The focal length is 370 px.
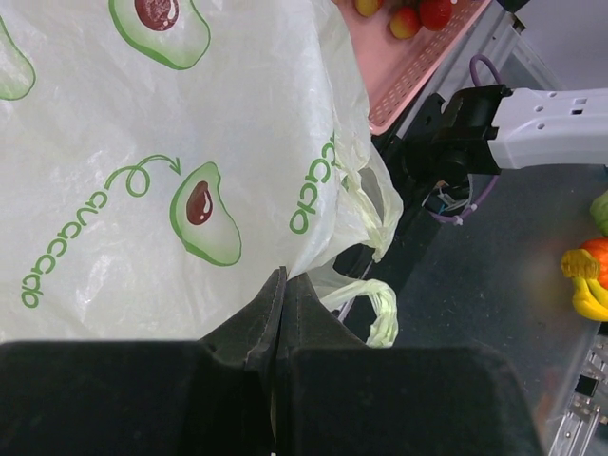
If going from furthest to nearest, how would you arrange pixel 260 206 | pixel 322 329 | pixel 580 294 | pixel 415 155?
pixel 580 294 → pixel 415 155 → pixel 260 206 → pixel 322 329

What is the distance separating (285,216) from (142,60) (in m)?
0.13

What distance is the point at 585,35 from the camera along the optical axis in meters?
0.54

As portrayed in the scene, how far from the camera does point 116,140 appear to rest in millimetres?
223

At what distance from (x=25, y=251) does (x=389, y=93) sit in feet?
1.37

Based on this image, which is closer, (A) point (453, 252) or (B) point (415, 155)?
(B) point (415, 155)

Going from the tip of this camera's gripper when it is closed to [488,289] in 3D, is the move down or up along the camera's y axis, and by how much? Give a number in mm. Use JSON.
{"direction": "down", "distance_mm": 65}

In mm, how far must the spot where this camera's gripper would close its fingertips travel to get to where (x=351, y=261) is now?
323

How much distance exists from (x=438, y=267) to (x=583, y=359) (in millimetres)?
349

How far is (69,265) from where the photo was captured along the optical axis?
0.744 feet

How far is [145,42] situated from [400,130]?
0.37 m

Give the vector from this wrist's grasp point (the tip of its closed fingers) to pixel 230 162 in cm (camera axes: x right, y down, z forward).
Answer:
(-3.2, -5.4, 3.8)

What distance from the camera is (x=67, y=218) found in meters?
0.23

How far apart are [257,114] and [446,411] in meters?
0.16

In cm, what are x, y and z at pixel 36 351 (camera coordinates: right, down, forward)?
(-2.4, 1.1, 3.3)

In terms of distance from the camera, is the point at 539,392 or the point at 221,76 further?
the point at 539,392

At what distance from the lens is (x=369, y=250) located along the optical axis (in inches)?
18.66

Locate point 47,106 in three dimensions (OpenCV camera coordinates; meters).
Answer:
(-0.149, -0.072, 0.212)

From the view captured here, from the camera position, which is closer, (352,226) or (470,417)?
(470,417)

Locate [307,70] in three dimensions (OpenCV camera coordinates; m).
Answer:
(0.000, -0.063, 0.144)

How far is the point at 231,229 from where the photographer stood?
0.19 m

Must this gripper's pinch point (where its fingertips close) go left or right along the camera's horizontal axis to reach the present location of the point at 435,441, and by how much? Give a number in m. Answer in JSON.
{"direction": "right", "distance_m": 0.016}

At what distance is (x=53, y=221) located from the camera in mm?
227

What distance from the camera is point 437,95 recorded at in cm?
51.4

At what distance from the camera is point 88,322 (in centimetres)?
22.6

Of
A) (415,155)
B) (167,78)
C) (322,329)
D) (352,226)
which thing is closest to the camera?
(322,329)

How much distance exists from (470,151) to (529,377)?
41.3cm
